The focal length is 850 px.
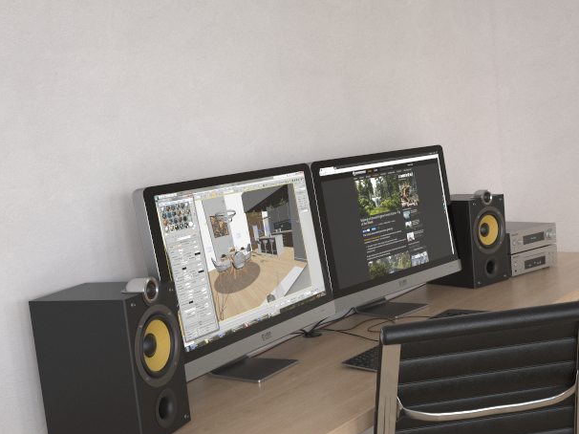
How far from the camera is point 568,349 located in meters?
1.73

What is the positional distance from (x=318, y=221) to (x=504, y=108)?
1584 millimetres

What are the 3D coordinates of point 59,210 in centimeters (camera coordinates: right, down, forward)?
(-52, -1, 196)

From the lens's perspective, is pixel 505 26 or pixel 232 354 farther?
pixel 505 26

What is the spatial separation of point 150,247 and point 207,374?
0.51m

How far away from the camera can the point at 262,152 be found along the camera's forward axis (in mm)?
2517

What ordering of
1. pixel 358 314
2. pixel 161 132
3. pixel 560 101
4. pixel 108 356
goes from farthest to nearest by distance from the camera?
pixel 560 101 → pixel 358 314 → pixel 161 132 → pixel 108 356

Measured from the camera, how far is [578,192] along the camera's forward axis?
3605 mm

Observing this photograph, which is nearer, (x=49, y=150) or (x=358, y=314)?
(x=49, y=150)

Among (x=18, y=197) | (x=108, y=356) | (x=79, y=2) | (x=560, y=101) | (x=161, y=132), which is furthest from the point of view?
(x=560, y=101)

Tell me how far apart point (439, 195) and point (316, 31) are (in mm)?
738

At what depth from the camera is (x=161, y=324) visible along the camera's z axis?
1.84 m

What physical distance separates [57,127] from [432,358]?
0.99 meters

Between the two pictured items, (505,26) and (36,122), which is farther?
(505,26)

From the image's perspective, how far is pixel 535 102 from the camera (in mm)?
3673

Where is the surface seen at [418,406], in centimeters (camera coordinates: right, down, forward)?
(27, 39, 174)

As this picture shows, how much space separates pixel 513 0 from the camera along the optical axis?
12.1 ft

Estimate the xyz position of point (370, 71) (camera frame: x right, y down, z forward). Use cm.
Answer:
(28, -51, 298)

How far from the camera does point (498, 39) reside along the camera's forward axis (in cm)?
374

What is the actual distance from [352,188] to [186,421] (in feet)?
3.40

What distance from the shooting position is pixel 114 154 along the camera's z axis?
82.2 inches

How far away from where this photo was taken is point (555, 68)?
3.60m

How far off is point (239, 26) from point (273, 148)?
367 mm
